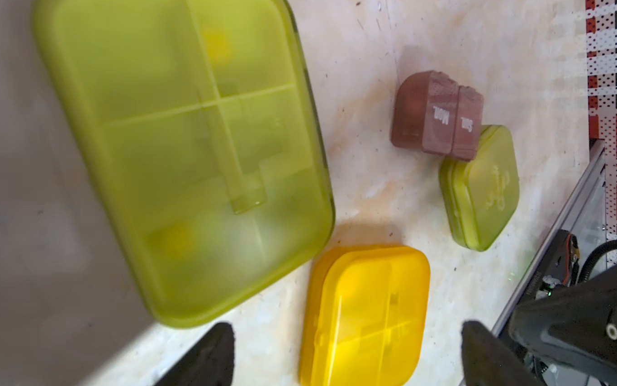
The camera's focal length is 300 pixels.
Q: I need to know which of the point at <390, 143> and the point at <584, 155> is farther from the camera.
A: The point at <584, 155> is further away.
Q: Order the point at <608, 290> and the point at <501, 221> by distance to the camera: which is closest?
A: The point at <608, 290>, it seems.
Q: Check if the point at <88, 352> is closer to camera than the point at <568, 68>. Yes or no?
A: Yes.
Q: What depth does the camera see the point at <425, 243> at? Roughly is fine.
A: The camera is 20 centimeters from the point at <425, 243>.
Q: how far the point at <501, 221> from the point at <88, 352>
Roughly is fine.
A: That's roughly 23 centimeters.
